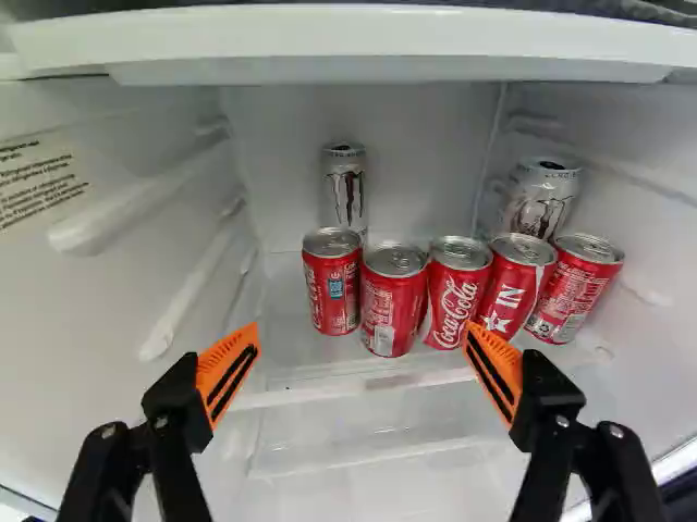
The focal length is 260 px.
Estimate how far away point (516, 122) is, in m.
0.345
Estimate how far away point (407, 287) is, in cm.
20.6
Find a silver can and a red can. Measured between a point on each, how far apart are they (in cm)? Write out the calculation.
Silver can: pixel (342, 203), depth ≈ 34.4 cm
Red can: pixel (589, 263), depth ≈ 21.2 cm
Offset across the image ≈ 22.8 cm
Depth offset = 34.4 - 21.2 = 13.2 cm
Distance = √(offset across the image² + depth offset²) = √(22.8² + 13.2²) = 26.3 cm
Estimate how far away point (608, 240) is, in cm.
24.3
